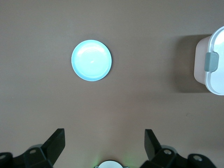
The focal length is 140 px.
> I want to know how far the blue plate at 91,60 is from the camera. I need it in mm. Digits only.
629
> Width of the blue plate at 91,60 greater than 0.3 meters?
No.
